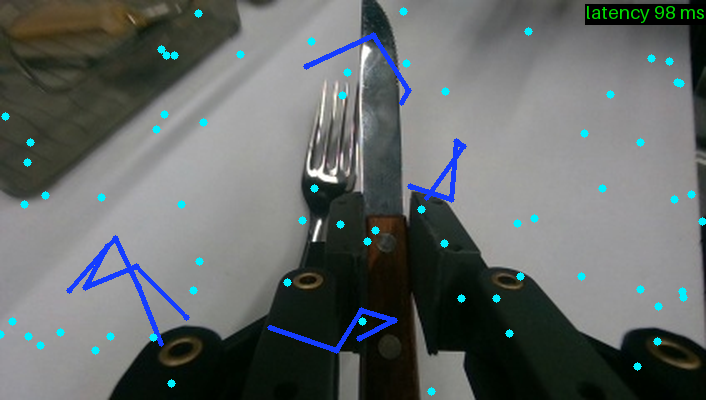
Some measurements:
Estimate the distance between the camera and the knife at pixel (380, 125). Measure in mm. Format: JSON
{"estimate_mm": 106}
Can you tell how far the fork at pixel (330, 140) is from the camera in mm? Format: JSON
{"estimate_mm": 179}
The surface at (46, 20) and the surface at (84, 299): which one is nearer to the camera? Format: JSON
{"estimate": "surface at (84, 299)"}
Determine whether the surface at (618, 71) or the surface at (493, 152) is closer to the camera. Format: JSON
{"estimate": "surface at (493, 152)"}
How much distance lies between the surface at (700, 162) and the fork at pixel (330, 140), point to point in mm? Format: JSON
{"estimate_mm": 193}
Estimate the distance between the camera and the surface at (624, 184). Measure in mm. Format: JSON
{"estimate_mm": 172}
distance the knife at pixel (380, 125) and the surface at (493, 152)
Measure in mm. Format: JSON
{"estimate_mm": 96}
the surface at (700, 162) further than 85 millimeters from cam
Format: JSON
{"estimate": true}
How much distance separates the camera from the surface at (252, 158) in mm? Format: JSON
{"estimate_mm": 170}
